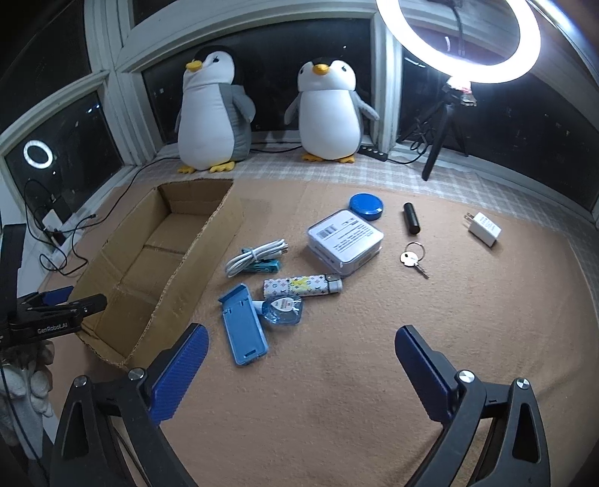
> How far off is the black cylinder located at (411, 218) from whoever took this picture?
284 millimeters
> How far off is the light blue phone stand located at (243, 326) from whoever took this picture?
213 millimeters
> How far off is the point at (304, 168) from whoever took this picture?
420 millimeters
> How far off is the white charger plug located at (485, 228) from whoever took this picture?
254 millimeters
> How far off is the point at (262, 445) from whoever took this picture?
147 millimeters
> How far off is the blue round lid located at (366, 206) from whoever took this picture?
308 millimeters
